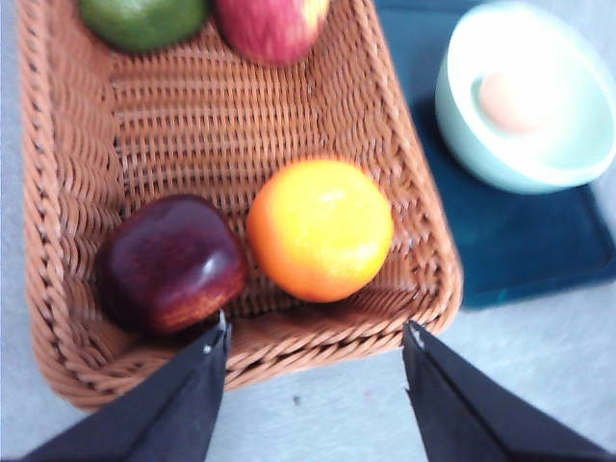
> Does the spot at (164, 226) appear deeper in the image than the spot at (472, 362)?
No.
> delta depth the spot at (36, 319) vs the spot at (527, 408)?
Approx. 8.7 cm.
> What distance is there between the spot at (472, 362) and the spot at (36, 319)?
Approx. 24.6 cm.
